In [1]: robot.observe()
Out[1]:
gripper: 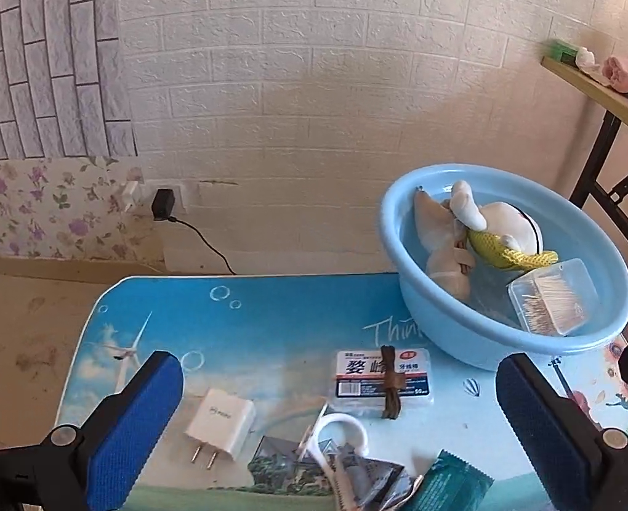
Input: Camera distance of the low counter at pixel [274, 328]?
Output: 0.342 m
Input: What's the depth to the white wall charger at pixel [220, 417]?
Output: 0.246 m
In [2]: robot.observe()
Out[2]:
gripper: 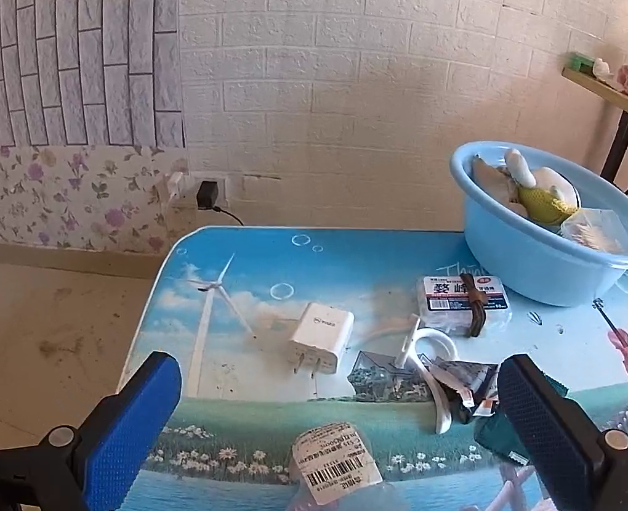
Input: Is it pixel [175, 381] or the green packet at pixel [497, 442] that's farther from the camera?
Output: the green packet at pixel [497, 442]
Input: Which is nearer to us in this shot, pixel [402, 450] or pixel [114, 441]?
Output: pixel [114, 441]
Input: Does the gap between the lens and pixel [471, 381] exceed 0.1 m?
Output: yes
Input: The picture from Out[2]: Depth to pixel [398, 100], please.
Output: 0.768 m
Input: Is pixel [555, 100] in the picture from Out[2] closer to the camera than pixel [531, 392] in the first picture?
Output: no
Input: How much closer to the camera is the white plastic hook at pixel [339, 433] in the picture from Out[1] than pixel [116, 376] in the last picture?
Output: 0.579 m
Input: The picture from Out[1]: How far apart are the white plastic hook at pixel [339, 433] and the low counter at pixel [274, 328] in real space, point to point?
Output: 0.116 m
